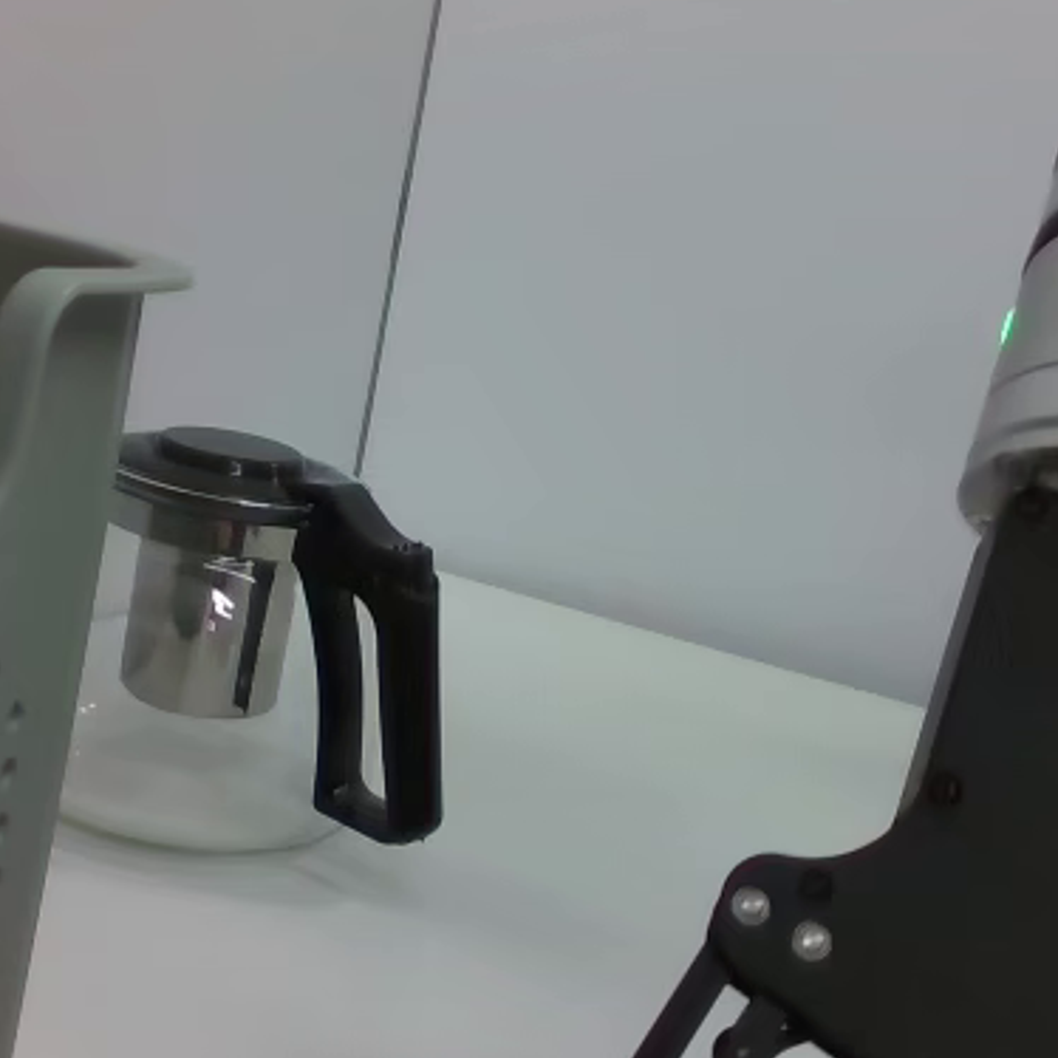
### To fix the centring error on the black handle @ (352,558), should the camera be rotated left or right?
left

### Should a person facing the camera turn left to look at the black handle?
no

